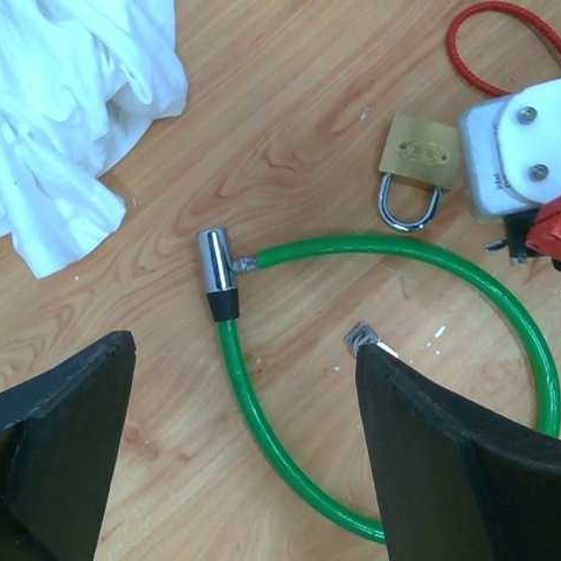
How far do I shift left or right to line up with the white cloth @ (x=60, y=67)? 10.3 centimetres to the left, roughly.
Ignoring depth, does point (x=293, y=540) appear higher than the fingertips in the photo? No.
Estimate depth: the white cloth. That's 27.0 centimetres.
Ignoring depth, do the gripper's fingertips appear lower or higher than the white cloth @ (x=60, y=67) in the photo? In the photo, the gripper's fingertips appear lower than the white cloth @ (x=60, y=67).
